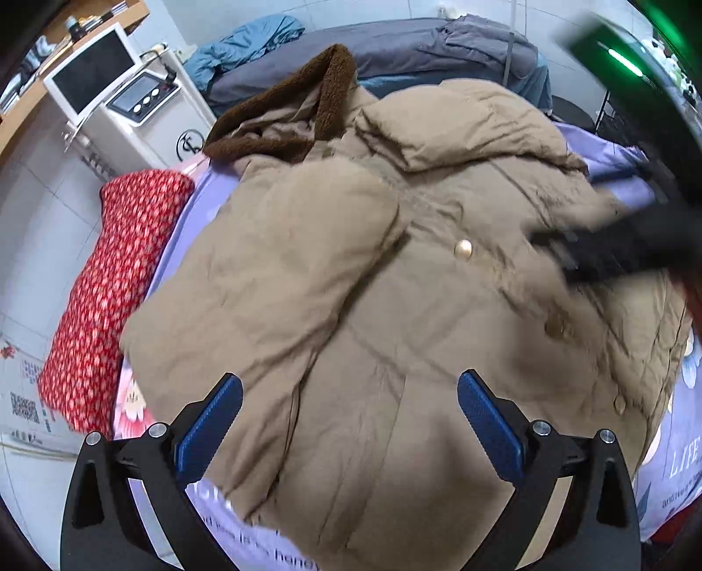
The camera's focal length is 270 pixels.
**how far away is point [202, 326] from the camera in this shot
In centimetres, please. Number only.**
18.3

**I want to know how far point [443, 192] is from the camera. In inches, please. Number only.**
10.1

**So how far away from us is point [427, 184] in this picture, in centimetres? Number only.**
26.5

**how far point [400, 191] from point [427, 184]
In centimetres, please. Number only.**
3.1

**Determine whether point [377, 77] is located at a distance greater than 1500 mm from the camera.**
no

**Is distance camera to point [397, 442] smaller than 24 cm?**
yes

